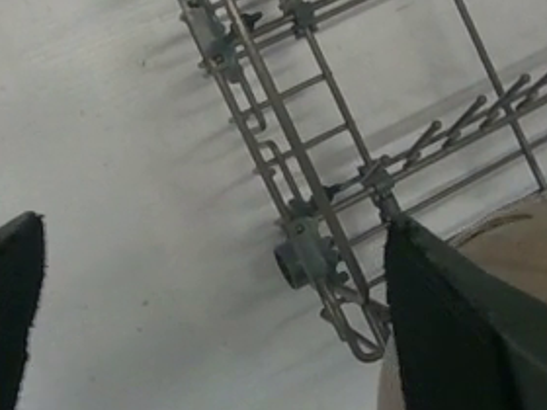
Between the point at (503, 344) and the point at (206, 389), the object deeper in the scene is the point at (206, 389).
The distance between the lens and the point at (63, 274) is 41.9 cm.
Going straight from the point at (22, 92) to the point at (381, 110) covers 20.5 cm.
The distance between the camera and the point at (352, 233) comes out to 44.6 cm.
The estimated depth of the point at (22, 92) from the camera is 40.7 cm.
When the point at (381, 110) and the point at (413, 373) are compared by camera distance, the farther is the point at (381, 110).
